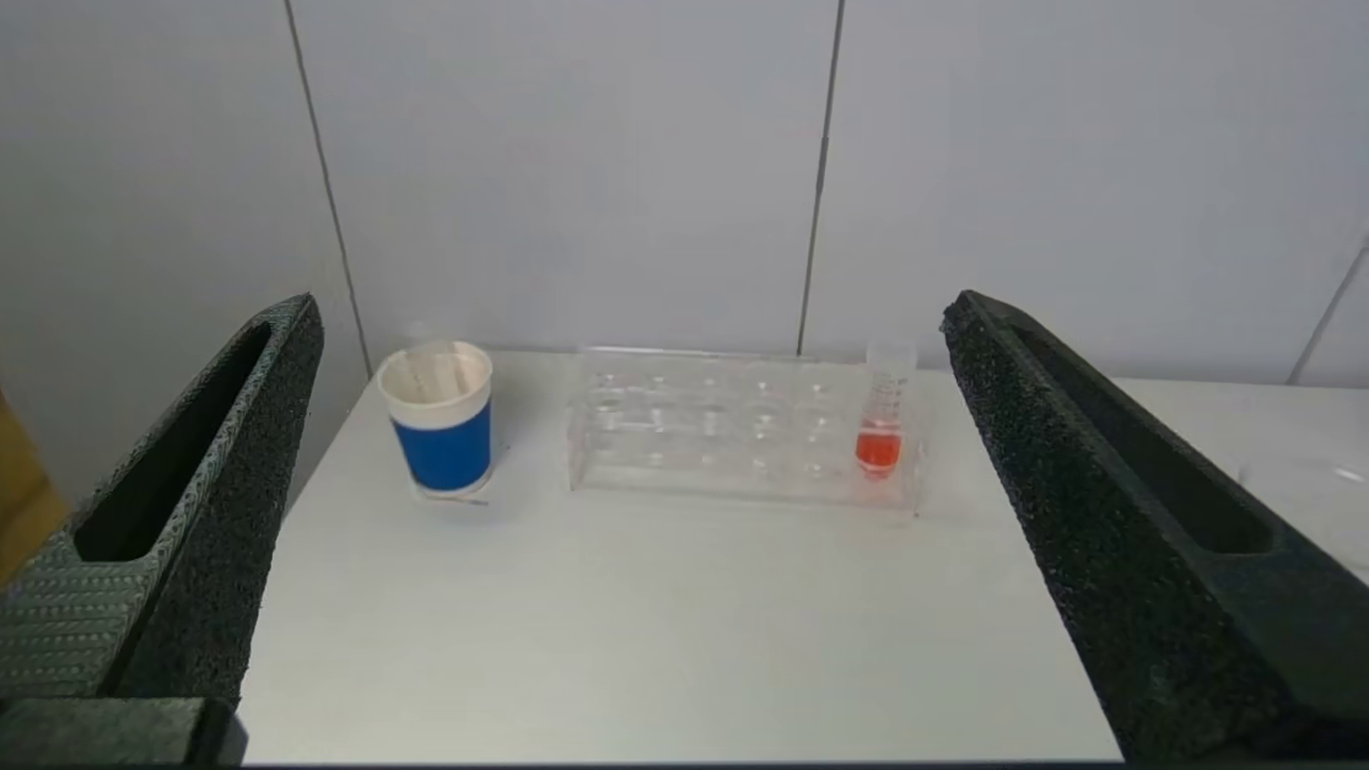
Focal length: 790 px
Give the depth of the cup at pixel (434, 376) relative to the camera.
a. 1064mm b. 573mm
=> b
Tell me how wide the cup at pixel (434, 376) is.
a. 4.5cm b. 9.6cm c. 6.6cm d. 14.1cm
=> c
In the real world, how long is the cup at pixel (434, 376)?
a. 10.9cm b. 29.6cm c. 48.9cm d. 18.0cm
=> a
